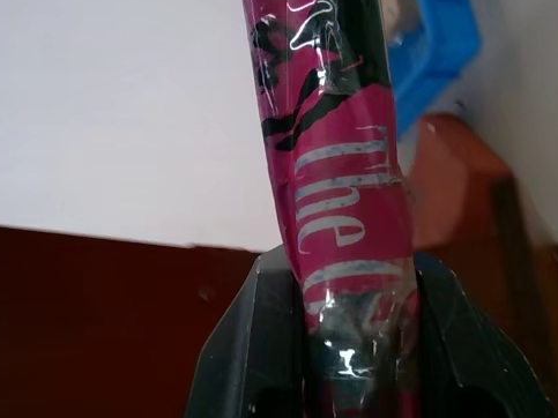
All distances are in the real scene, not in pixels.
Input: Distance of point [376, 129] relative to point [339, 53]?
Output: Looks like 1.3 cm.
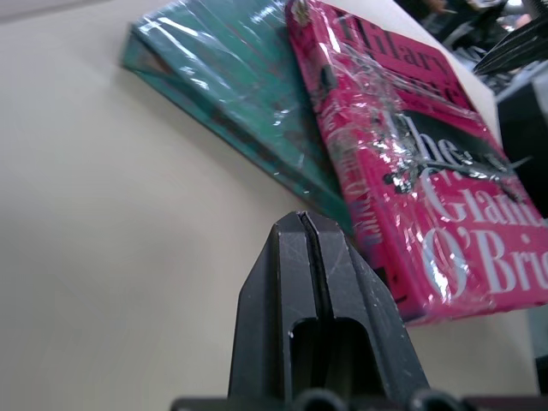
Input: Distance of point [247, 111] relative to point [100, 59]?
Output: Looks like 8.8 cm.
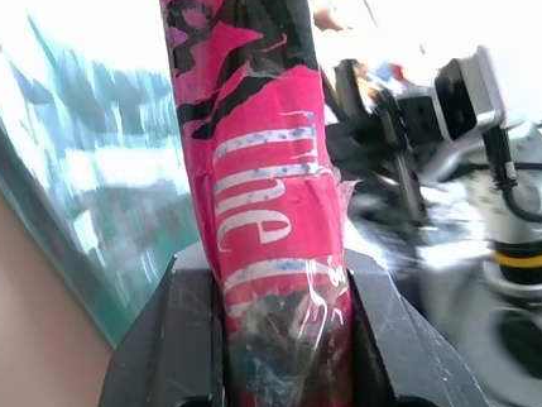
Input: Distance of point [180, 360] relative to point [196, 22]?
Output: Looks like 4.7 cm.
